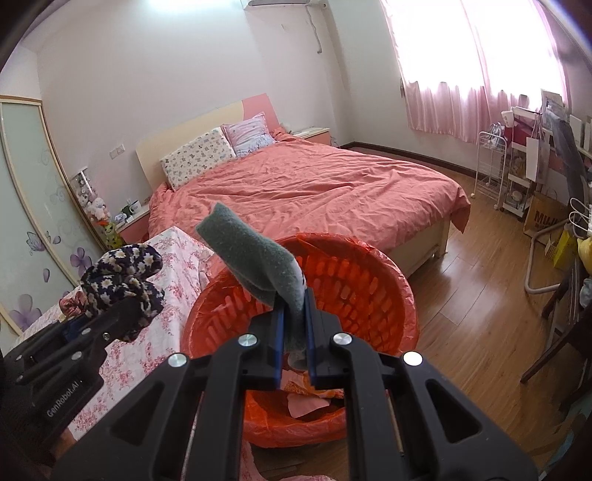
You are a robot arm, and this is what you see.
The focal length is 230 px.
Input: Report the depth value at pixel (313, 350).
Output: Around 7.6 centimeters.
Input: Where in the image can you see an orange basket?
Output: (374, 292)
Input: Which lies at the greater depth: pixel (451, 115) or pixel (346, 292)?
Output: My answer is pixel (451, 115).
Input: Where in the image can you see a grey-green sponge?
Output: (255, 259)
